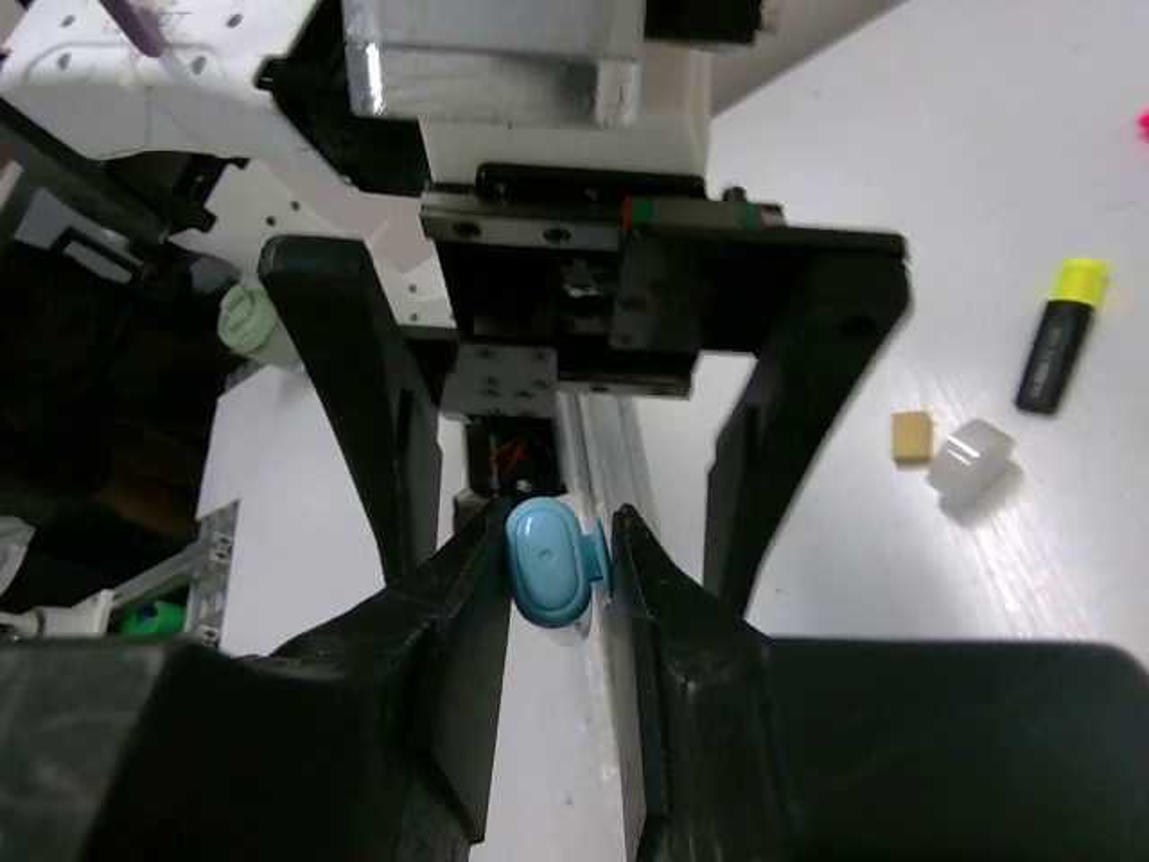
- the yellow highlighter at <1079, 288> measured length: 11 cm
